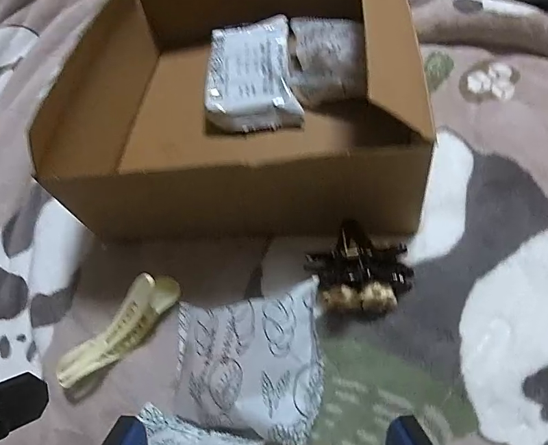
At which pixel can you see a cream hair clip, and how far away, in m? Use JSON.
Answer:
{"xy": [119, 339], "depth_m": 0.249}

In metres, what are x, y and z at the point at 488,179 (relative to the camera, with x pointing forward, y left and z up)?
(0.264, -0.146, 0.035)

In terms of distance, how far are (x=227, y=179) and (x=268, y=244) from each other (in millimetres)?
71

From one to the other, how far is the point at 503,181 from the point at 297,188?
151 millimetres

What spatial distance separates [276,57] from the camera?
0.306 meters

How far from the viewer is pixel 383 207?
229 millimetres

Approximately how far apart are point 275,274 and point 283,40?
182 millimetres

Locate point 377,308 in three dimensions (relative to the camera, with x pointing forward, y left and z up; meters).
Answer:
(0.232, -0.060, -0.048)

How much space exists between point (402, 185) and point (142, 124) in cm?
23.8

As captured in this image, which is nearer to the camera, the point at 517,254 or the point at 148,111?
the point at 517,254

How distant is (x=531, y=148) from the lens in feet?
0.878

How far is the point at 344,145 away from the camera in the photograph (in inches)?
11.54

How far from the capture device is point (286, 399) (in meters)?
0.180

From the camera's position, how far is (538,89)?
28.8 cm

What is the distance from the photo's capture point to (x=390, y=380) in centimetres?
21.6

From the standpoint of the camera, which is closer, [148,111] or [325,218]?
[325,218]

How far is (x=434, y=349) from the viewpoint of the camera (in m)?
0.218

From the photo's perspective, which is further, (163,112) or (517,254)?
(163,112)

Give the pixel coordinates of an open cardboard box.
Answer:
(242, 193)
